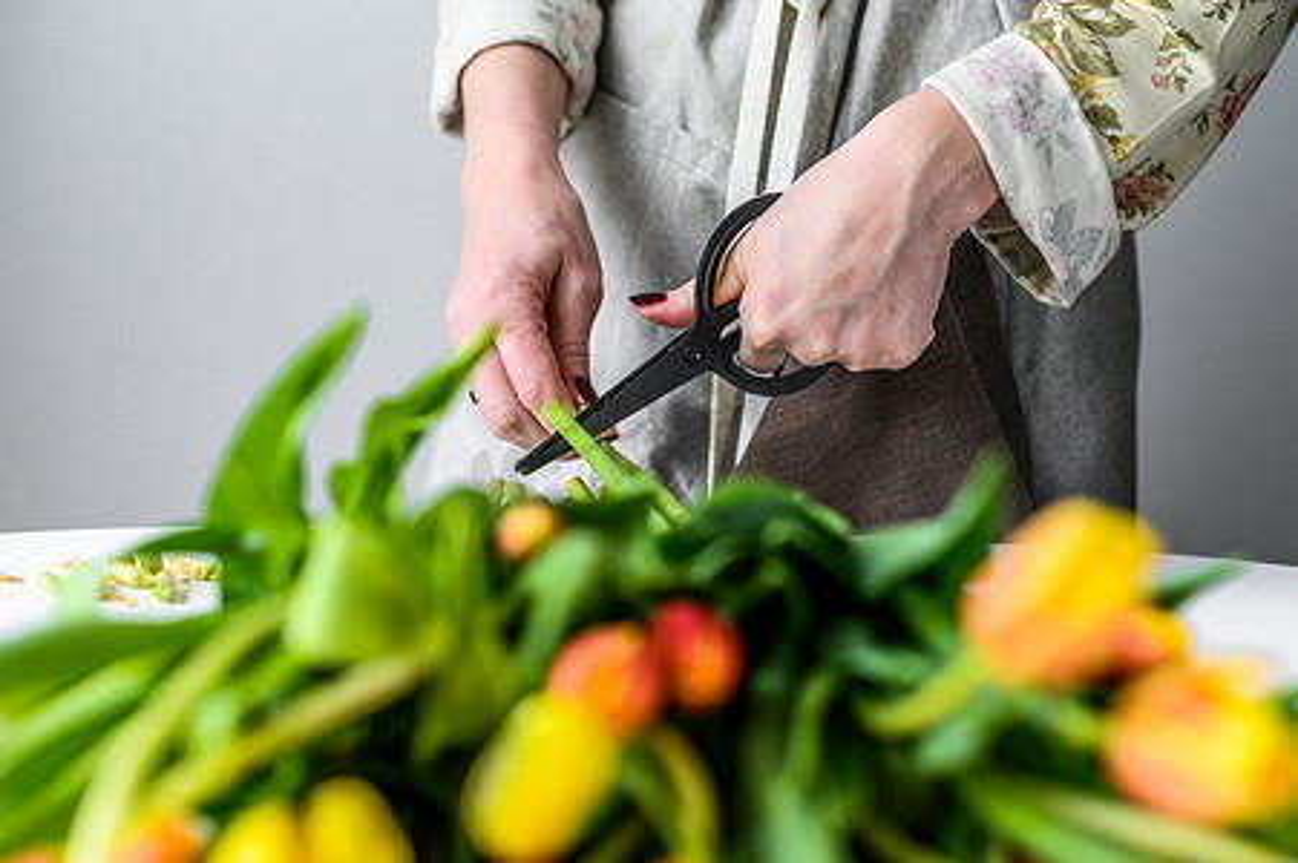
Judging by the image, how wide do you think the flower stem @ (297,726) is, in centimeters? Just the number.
1.1
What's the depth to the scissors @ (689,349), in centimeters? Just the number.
101.2
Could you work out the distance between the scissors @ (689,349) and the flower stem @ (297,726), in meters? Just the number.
0.510
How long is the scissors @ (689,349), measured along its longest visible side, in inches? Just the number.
7.3
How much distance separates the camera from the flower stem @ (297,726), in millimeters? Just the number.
529
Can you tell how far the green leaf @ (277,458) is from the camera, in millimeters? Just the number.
578
